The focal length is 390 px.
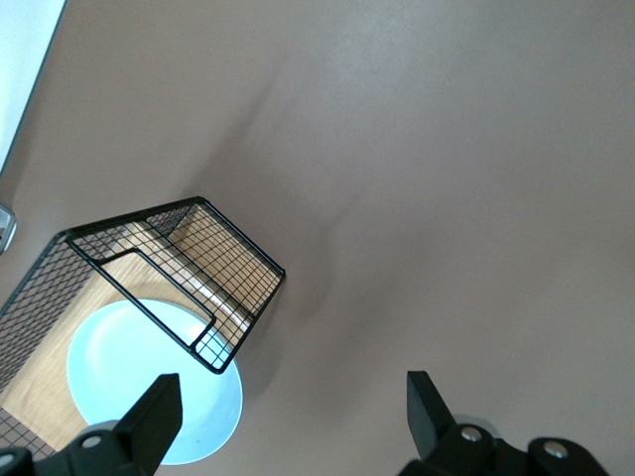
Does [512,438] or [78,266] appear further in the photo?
[512,438]

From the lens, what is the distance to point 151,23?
0.471 meters

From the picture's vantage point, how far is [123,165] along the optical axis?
51.9 cm

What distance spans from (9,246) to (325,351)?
49.9 centimetres

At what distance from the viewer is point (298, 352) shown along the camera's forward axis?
55.2 cm

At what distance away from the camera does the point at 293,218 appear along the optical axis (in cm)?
50.7

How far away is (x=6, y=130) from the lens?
52.8cm

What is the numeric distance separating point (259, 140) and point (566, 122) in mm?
364

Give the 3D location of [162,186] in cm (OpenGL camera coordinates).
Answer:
(-21.4, 7.2, -51.9)

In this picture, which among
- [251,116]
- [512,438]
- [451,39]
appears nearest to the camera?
[451,39]

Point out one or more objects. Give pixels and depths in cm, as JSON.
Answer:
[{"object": "plate", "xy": [130, 377], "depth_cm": 39.7}]

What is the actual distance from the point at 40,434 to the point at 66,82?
437 millimetres

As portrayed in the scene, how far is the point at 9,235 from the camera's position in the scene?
0.563 m

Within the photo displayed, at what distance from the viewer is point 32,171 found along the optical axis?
1.765 feet

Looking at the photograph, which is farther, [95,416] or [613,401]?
[613,401]

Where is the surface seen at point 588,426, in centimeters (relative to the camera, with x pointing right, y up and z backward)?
(37.0, -25.8, -52.3)

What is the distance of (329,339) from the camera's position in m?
0.541

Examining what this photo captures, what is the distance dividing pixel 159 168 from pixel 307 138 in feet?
0.671
